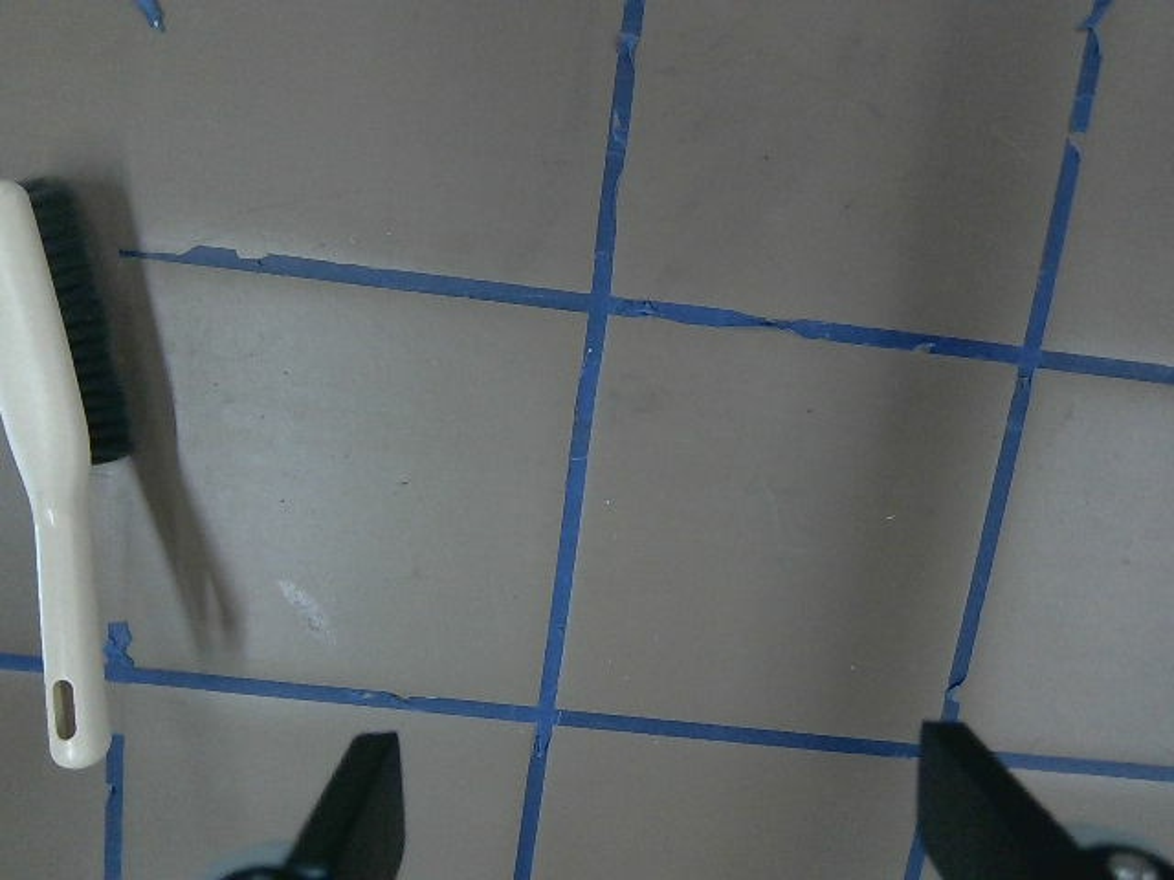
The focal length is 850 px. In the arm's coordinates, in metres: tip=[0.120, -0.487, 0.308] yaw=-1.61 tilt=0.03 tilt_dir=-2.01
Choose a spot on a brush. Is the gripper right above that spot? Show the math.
Brush: at (63, 407)
Going straight down, the gripper lands at: (595, 474)
Error right in the image ≈ -0.257 m
Error up in the image ≈ 0.048 m
Image right, in the arm's axes = (cos(yaw), sin(yaw)) = (cos(-1.61), sin(-1.61)) = (-0.039, -0.999)
Image up, in the arm's axes = (-sin(yaw), cos(yaw)) = (0.999, -0.039)
Move = error right * image right + error up * image up = -0.257 * (-0.039, -0.999) + 0.048 * (0.999, -0.039) = (0.058, 0.255) m
Goal = tip + move = (0.120, -0.487) + (0.058, 0.255) = (0.178, -0.232) m
Length of the move = sqrt(0.058^2 + 0.255^2) = 0.262 m
Lined up (within 0.02 m)? 0.262 >= 0.02, so no
